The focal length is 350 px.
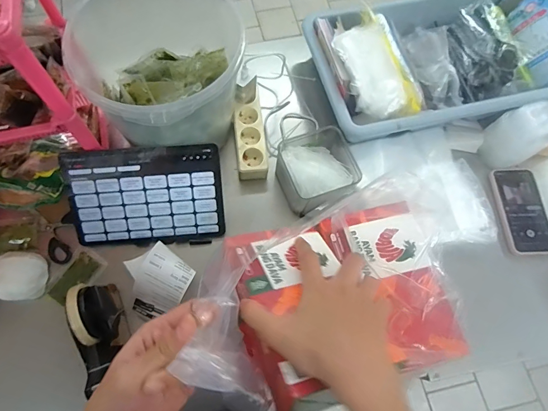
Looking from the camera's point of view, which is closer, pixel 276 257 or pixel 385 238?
pixel 276 257

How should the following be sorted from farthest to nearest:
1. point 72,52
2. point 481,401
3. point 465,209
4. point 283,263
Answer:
point 481,401 → point 465,209 → point 72,52 → point 283,263

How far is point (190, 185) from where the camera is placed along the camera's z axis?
57.0 centimetres

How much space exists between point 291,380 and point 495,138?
2.104 ft

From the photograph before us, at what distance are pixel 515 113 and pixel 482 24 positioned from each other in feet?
0.707

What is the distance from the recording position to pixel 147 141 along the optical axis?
1.960 feet

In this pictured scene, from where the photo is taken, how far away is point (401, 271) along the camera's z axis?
0.405 meters

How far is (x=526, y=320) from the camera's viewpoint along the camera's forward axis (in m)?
1.336

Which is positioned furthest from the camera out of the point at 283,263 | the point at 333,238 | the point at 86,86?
the point at 86,86

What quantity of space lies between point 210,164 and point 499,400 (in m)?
1.463

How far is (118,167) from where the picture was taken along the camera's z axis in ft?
1.771

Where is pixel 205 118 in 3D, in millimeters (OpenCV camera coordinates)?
(-113, -142, 570)

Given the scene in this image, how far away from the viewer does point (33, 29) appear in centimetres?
47.0

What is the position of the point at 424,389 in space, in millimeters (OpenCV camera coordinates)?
(548, 676, 1357)

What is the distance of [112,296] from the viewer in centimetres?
54.0

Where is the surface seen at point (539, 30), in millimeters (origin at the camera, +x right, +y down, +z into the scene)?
(520, -344, 750)

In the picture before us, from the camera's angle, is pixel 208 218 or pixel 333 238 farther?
pixel 208 218

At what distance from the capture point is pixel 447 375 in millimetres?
1409

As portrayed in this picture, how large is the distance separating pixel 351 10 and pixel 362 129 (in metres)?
0.234

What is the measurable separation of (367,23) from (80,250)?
2.079 ft

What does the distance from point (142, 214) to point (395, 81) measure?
0.486 metres

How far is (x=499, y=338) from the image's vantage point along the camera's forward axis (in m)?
1.409

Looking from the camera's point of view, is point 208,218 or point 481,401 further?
point 481,401
